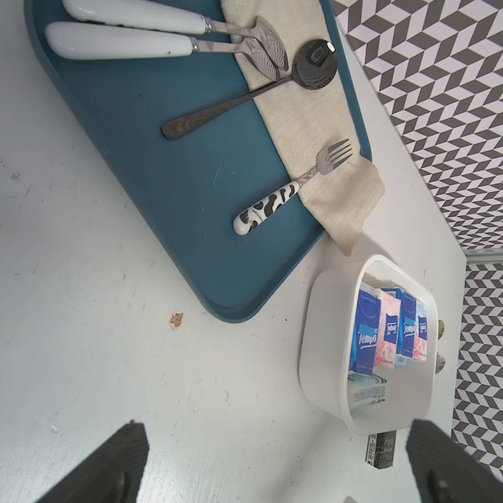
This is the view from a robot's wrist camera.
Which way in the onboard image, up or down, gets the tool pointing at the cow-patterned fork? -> up
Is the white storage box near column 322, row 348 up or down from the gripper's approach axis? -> down
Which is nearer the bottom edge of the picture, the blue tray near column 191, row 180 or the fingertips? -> the fingertips
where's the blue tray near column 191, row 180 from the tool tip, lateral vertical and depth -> 5.2 cm to the left, 4.4 cm up and 15.9 cm forward
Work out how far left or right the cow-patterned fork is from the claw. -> 8.6 cm to the right
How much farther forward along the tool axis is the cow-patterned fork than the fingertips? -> 27.7 cm
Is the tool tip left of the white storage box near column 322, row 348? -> yes
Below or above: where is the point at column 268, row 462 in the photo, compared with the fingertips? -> below
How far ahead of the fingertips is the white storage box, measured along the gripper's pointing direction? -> 15.0 cm
